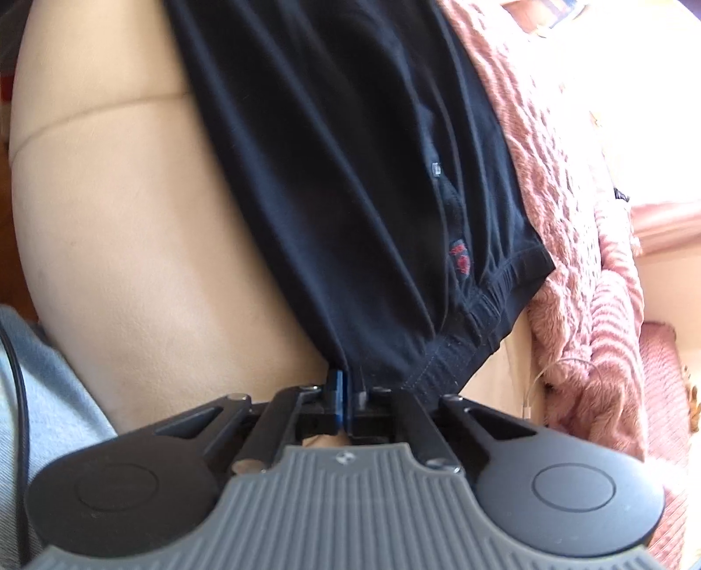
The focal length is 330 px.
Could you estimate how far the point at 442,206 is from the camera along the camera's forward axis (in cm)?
23.5

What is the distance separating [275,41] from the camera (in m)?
0.17

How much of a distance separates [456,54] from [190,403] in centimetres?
47.1

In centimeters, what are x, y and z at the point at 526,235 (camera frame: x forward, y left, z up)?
(36.2, -22.6, 7.4)

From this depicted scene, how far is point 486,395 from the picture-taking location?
28.3cm

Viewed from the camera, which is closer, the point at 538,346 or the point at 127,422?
the point at 127,422

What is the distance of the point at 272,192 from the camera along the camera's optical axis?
0.16 meters

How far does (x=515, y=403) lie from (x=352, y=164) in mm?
320

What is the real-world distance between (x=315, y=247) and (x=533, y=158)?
410 millimetres

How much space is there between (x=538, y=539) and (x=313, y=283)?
0.15 metres

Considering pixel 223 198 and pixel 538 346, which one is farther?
pixel 538 346

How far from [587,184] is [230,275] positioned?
5.901 ft

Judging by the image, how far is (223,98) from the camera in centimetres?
14.6

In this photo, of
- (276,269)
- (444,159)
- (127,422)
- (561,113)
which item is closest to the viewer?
(127,422)

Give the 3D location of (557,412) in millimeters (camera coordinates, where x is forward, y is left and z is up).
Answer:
(406, -326, -181)

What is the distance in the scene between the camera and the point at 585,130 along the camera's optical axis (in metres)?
1.51

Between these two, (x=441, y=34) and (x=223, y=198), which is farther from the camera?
(x=441, y=34)

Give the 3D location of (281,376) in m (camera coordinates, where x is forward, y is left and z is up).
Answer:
(0.158, 0.032, -0.041)

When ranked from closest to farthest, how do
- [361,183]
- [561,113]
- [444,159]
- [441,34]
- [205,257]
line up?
[205,257], [361,183], [444,159], [441,34], [561,113]

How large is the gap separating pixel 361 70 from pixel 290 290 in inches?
6.74

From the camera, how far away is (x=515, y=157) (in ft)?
1.23

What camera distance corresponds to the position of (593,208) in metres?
1.26

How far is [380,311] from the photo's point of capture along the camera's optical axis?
0.20 m
